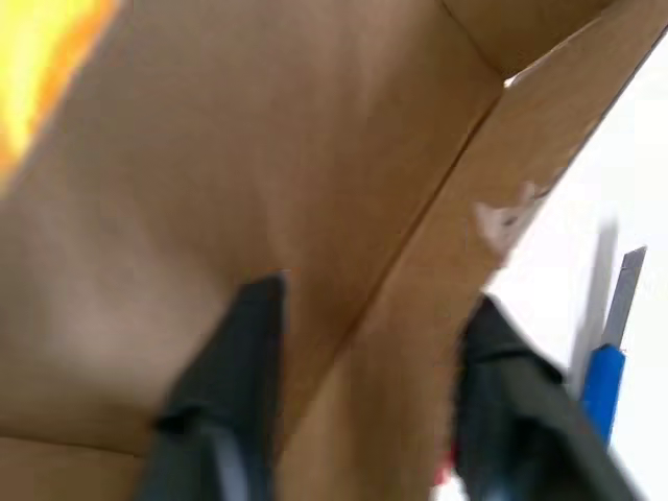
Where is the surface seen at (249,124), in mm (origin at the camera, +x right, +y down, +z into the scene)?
(-19, -31, 101)

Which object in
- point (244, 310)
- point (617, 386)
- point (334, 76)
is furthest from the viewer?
point (617, 386)

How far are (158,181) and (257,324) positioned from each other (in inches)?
1.63

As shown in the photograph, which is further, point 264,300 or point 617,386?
point 617,386

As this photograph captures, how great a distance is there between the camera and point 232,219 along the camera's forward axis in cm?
10.1

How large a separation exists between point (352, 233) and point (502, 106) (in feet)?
0.209

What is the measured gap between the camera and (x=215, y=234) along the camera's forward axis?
0.099 meters

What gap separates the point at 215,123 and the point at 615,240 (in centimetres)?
19.9

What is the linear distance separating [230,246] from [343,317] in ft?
0.127

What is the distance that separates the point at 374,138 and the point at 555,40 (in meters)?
0.061

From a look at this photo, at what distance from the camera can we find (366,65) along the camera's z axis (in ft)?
0.382

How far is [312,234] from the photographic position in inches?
4.45

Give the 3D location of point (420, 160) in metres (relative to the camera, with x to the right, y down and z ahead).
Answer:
(0.029, -0.028, 0.127)

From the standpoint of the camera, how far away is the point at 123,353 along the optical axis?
0.093m

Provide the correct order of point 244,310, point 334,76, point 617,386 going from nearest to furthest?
1. point 244,310
2. point 334,76
3. point 617,386

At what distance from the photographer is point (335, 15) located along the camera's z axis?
0.362ft

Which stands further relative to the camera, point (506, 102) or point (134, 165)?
point (506, 102)

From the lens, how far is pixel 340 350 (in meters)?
0.118

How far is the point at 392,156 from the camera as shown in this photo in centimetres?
12.3

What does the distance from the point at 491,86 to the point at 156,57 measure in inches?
4.05

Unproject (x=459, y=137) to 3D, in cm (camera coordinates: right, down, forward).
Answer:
(4.3, -3.6, 13.2)

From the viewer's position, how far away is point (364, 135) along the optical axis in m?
0.119

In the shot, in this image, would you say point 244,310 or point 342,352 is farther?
point 342,352
